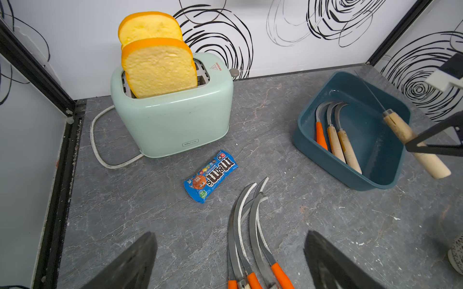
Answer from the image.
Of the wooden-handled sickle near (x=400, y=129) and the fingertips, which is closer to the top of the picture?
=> the wooden-handled sickle near (x=400, y=129)
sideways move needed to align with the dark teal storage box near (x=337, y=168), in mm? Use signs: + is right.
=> 253
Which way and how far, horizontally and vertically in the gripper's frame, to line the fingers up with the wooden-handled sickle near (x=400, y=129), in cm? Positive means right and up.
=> (32.4, -2.5)
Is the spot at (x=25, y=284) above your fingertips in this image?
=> no
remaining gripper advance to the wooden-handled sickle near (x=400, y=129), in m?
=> 0.223
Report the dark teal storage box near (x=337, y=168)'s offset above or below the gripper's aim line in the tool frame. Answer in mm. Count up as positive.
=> -130
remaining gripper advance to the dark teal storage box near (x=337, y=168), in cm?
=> 25.5
